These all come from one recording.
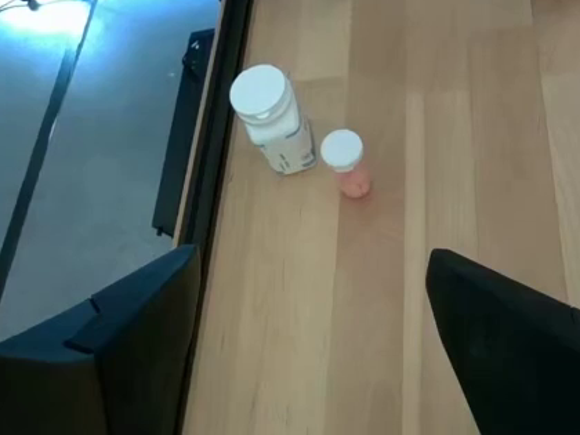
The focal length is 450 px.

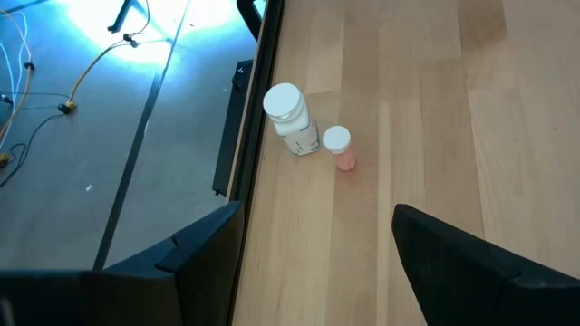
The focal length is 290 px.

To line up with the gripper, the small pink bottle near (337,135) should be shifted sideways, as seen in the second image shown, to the left.
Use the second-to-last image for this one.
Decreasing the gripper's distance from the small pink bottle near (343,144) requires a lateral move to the right.
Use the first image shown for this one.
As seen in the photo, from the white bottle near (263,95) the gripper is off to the right.
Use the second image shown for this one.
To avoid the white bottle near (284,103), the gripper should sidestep right.
